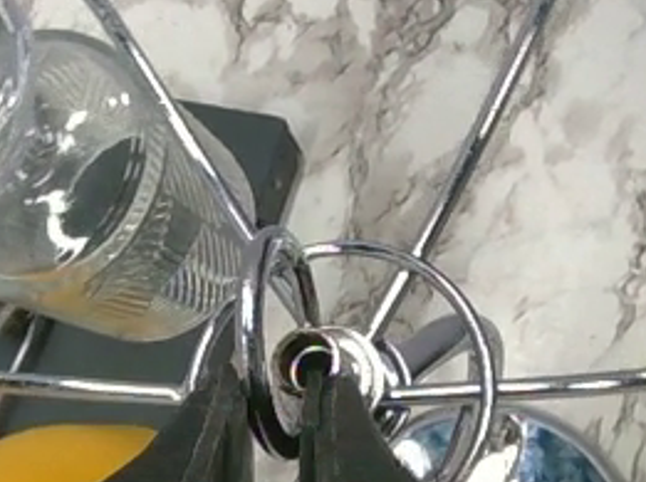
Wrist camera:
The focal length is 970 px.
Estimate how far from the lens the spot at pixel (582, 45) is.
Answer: The depth is 55.3 centimetres.
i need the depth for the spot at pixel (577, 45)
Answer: Depth: 55.4 centimetres.
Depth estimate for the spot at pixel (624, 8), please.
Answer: It's roughly 55.6 centimetres from the lens.
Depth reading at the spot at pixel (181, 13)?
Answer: About 62.6 centimetres.
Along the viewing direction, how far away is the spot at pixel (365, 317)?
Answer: I'd say 51.7 centimetres.
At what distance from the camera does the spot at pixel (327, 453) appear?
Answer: Looks like 10.7 centimetres.
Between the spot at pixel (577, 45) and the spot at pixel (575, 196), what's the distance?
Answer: My estimate is 9.4 centimetres.
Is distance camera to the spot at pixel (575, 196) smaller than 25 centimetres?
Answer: No
